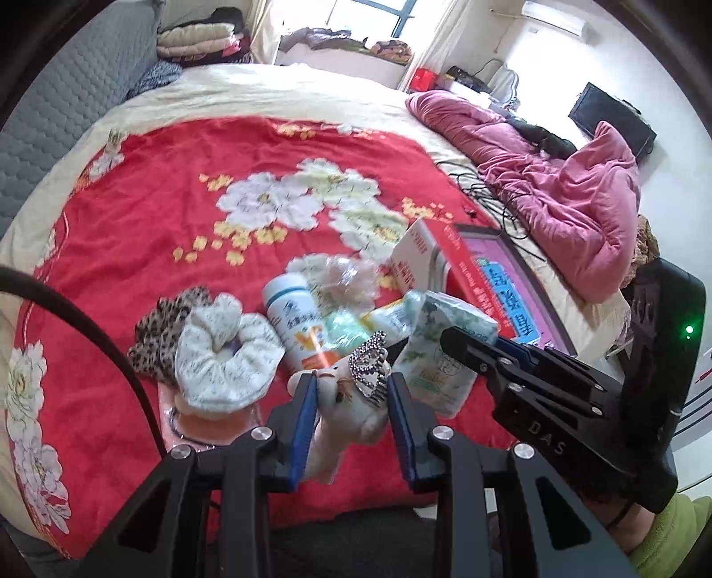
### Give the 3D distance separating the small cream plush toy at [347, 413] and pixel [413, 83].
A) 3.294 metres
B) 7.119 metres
A

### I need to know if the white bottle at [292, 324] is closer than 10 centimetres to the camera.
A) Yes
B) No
B

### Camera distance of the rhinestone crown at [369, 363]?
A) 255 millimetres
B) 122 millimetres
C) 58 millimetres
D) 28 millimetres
B

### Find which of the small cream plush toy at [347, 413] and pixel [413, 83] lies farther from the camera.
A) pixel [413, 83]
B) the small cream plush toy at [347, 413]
A

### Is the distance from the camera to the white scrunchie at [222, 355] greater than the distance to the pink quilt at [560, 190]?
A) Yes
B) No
B

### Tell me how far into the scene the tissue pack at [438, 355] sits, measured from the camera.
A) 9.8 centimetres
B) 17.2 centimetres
B

